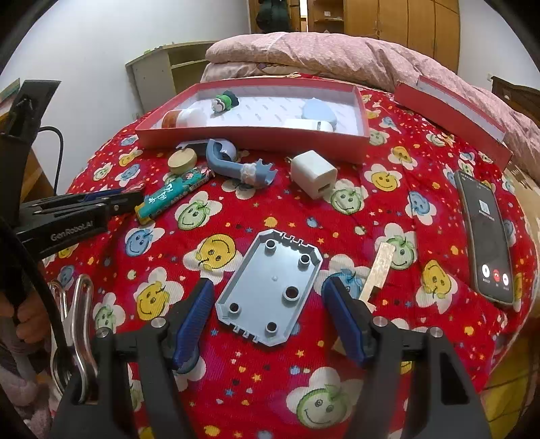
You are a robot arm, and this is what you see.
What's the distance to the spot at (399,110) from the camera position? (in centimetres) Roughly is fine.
26 cm
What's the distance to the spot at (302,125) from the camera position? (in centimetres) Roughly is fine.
19 cm
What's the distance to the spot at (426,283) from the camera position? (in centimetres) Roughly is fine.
11 cm
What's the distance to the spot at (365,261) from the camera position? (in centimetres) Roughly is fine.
13 cm
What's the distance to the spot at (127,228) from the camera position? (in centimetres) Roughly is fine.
16 cm
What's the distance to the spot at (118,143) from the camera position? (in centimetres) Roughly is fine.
27 cm
